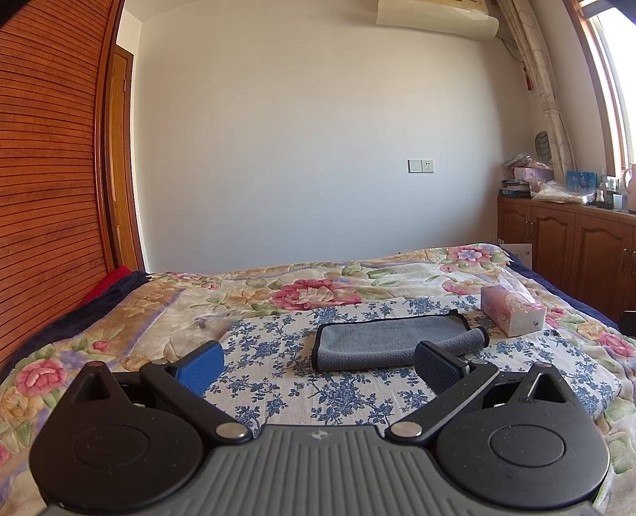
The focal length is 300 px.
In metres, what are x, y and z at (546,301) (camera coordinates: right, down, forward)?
(0.599, 0.071, 0.617)

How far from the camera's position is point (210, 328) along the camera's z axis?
67.4 cm

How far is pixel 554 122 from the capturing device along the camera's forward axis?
118.7 centimetres

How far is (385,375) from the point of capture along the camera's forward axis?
416 mm

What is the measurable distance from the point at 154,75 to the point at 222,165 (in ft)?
3.054

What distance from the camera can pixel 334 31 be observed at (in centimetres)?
144.3

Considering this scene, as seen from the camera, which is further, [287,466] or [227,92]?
[227,92]

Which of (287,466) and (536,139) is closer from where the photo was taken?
(287,466)

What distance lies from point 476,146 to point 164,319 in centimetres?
199.8

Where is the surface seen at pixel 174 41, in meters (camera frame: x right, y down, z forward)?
(-1.038, -1.660, 1.403)

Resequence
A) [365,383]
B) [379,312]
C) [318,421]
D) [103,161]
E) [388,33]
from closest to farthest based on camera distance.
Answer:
[318,421] < [365,383] < [379,312] < [103,161] < [388,33]

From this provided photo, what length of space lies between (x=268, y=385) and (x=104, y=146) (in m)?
0.965

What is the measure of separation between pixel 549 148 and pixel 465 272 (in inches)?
57.64

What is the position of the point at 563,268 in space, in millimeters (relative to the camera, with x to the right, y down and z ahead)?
(1254, -32, 1154)

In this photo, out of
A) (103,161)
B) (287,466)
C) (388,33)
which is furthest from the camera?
(388,33)

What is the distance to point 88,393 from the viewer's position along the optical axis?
0.069 meters

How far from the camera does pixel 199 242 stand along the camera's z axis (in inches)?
71.51

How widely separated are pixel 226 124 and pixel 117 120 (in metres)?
0.774

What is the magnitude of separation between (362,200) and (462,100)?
40.02 inches

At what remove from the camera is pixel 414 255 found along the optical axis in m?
1.084

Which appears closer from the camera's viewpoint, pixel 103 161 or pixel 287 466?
pixel 287 466

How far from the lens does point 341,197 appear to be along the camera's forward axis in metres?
1.757

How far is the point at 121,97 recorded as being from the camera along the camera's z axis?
1381 mm
